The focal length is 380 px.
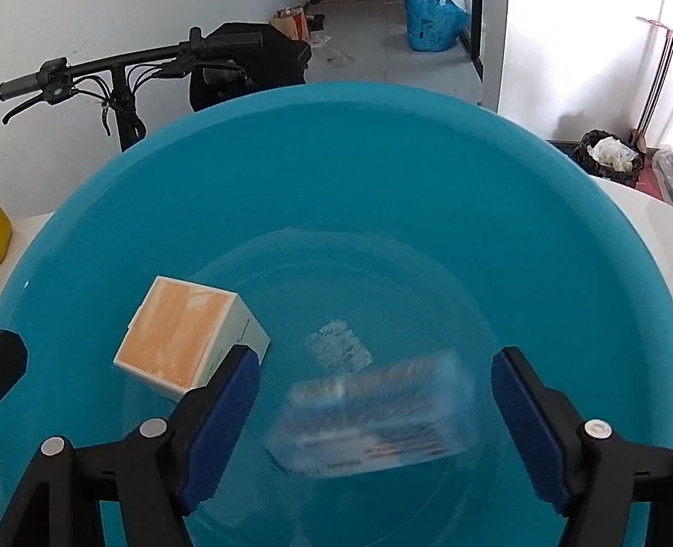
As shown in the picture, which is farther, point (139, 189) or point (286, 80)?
point (286, 80)

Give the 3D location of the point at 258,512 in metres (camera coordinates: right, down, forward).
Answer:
(-0.046, 0.132, 0.179)

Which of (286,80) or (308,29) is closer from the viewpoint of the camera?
(286,80)

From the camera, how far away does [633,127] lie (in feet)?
3.807

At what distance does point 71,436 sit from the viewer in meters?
0.172

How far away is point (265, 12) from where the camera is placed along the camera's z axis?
7.116 ft

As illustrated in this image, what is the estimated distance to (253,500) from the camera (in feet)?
0.603

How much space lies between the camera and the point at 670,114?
1.059 m

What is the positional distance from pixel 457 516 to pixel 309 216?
0.677 feet

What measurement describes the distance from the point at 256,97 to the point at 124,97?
1.485 feet

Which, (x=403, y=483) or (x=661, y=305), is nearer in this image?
(x=661, y=305)

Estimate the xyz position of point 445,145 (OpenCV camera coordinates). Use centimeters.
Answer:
(5.9, -7.0, 19.5)

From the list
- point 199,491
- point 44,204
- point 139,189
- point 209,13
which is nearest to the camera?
point 199,491

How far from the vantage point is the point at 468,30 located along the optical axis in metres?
1.959

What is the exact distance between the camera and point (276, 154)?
0.240 metres

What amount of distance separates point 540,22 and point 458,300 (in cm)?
127.7

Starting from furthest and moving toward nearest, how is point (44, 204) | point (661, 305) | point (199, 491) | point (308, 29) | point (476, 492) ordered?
point (308, 29), point (44, 204), point (476, 492), point (661, 305), point (199, 491)

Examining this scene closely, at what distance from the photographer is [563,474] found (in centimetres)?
5.9

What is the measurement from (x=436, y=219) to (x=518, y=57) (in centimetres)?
126.3

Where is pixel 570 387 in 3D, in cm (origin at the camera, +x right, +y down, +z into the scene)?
(9.6, 5.0, 13.3)

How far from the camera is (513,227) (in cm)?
17.3

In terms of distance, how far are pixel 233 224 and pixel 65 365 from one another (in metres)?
0.154

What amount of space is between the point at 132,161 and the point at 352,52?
8.028 feet
